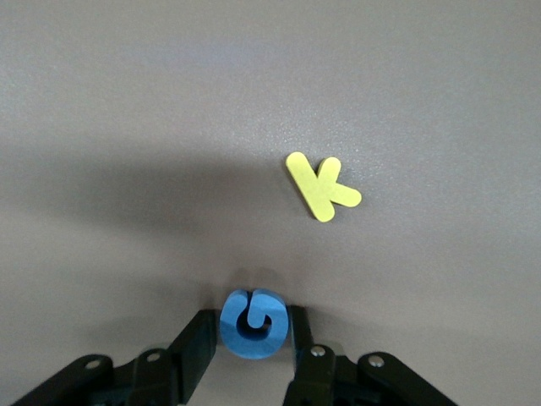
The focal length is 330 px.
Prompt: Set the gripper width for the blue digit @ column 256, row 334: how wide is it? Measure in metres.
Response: 0.031 m

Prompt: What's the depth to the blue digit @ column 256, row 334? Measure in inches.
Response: 5.9 in

